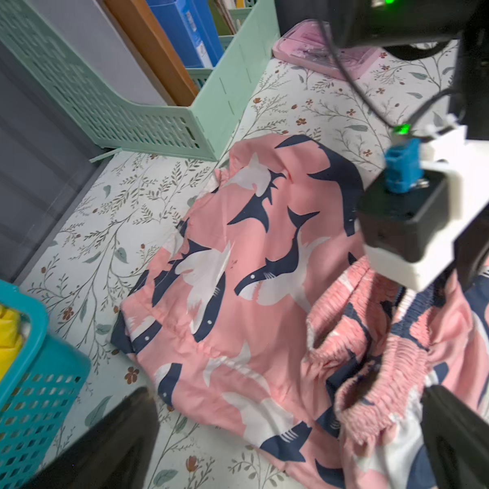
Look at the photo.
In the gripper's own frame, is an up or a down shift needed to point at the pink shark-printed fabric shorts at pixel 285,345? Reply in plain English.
In gripper coordinates, pointing straight at the pink shark-printed fabric shorts at pixel 285,345 requires the gripper to move down.
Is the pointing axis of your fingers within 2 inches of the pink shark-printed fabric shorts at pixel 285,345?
no
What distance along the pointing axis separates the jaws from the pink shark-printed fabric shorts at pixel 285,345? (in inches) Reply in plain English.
Ignoring sideways offset, the pink shark-printed fabric shorts at pixel 285,345 is ahead of the fingertips along the tool axis by 5.4 inches.
